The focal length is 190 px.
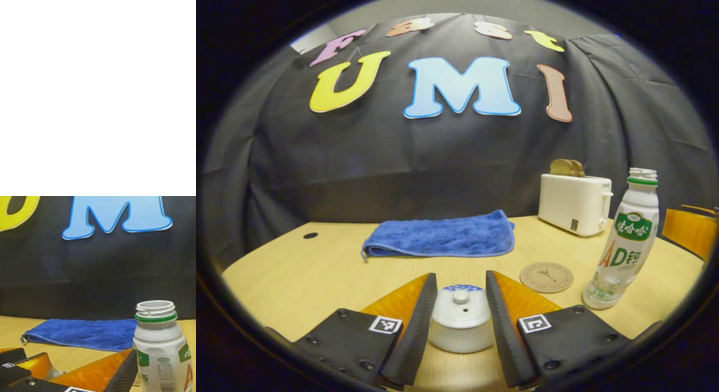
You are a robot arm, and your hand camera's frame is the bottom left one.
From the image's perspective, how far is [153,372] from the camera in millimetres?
172

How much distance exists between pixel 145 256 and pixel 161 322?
0.412m

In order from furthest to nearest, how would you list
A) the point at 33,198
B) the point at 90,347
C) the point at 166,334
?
the point at 33,198, the point at 90,347, the point at 166,334

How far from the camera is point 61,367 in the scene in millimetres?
368

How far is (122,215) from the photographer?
1.726 ft

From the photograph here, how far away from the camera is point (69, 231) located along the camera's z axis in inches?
23.25

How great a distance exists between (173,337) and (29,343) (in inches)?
18.20

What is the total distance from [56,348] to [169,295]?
37.9 cm

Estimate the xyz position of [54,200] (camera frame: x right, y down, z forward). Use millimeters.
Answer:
(-201, -376, 598)

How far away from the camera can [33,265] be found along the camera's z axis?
2.190 feet

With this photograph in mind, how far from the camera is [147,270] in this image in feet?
1.788

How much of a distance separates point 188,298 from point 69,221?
19.16 inches

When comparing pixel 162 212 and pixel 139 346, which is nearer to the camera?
pixel 139 346

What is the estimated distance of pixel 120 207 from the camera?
1.711ft

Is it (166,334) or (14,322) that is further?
(14,322)

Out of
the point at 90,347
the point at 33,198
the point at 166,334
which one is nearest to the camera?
the point at 166,334

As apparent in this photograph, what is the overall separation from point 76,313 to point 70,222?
348 mm

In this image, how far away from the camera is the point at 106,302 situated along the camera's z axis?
605mm

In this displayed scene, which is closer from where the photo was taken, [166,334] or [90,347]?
[166,334]

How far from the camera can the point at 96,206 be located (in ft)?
1.796

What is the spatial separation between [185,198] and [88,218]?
0.312m

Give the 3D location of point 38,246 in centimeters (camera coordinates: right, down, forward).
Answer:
(-24.0, -18.9, 64.9)

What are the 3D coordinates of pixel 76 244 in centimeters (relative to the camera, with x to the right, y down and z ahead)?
(-7.9, -17.7, 59.2)
